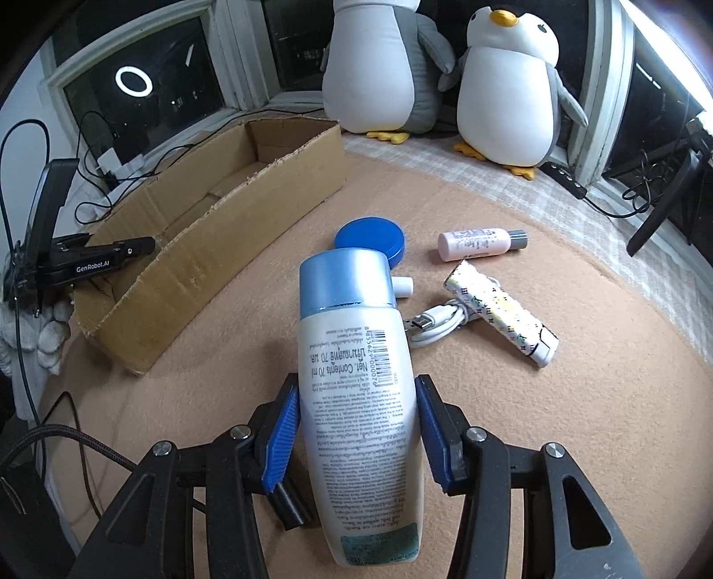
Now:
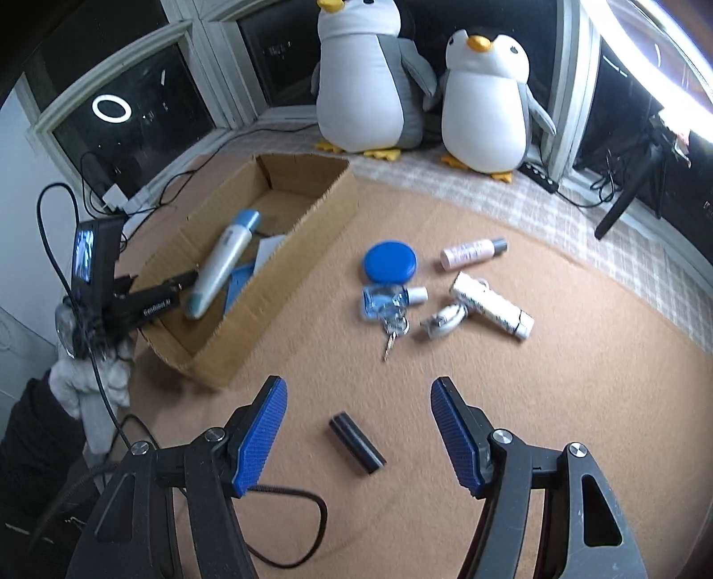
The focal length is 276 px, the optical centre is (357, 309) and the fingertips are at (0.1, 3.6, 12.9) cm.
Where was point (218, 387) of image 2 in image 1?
[135, 370]
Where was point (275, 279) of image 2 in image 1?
[214, 244]
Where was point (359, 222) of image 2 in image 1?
[343, 197]
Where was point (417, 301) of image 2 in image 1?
[398, 295]
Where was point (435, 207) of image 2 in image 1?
[440, 190]
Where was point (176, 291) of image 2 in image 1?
[119, 253]
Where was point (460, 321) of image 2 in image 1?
[454, 328]
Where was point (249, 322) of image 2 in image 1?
[174, 294]
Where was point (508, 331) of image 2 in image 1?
[523, 350]
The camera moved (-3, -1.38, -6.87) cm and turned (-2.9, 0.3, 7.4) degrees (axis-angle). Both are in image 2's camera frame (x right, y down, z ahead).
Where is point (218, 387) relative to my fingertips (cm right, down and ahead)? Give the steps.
In image 1: (135, 370)
Lens distortion: too large to triangulate
Estimated depth ≈ 21.8 cm
Right of the camera ≈ -12.5 cm
Down from the camera ≈ 7.0 cm
Offset = (right, down, depth) - fingertips = (-12.5, 7.0, 21.8) - (0.1, 3.6, 12.9) = (-12.6, 3.4, 8.9) cm
Between the fingers? no
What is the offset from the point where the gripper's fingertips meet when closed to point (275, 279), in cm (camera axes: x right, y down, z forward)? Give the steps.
In image 1: (214, 244)
Lens distortion: too large to triangulate
Estimated depth ≈ 22.7 cm
Right of the camera ≈ -7.0 cm
Down from the camera ≈ -2.5 cm
Offset = (right, down, depth) - fingertips = (-7.0, -2.5, 22.7) - (0.1, 3.6, 12.9) = (-7.1, -6.1, 9.8) cm
Between the fingers? no
